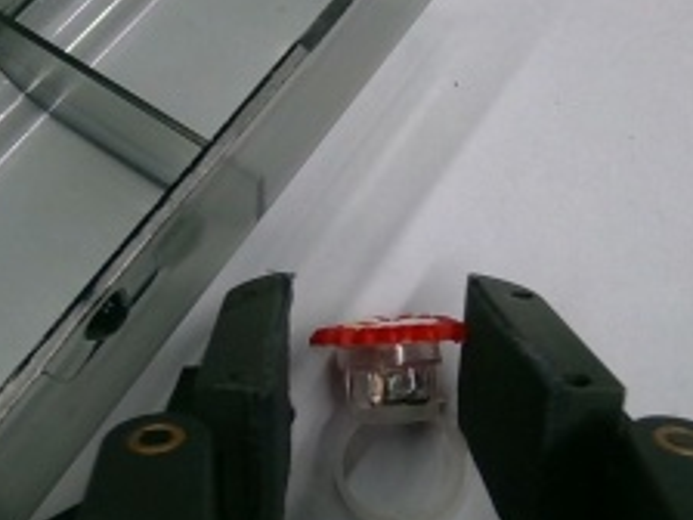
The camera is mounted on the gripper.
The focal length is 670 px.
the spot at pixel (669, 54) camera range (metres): 0.144
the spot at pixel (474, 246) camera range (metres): 0.123
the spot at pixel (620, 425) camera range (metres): 0.070
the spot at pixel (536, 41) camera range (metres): 0.141
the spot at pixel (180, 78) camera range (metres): 0.129
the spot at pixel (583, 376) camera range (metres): 0.072
